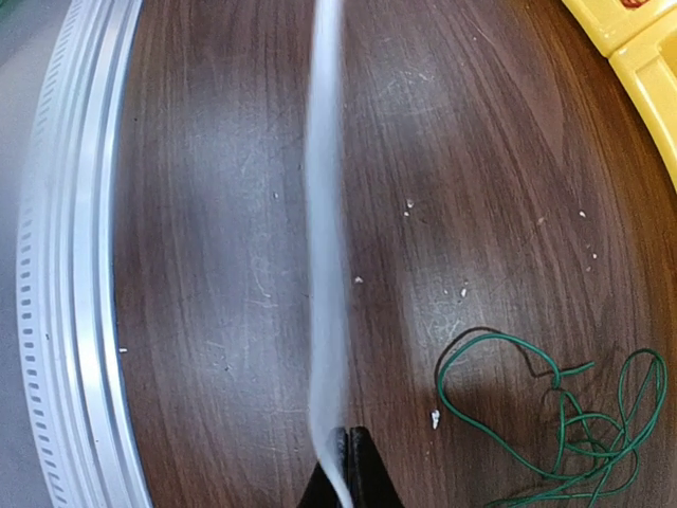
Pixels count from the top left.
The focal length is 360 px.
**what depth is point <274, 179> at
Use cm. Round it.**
It's about 18 cm away.

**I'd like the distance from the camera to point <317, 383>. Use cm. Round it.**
The depth is 17 cm.

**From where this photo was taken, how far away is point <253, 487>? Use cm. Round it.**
Roughly 16 cm.

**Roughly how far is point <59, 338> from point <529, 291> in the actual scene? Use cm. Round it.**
Approximately 30 cm.

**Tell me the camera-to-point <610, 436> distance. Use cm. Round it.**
Approximately 13 cm.

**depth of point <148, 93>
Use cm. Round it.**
The depth is 21 cm.

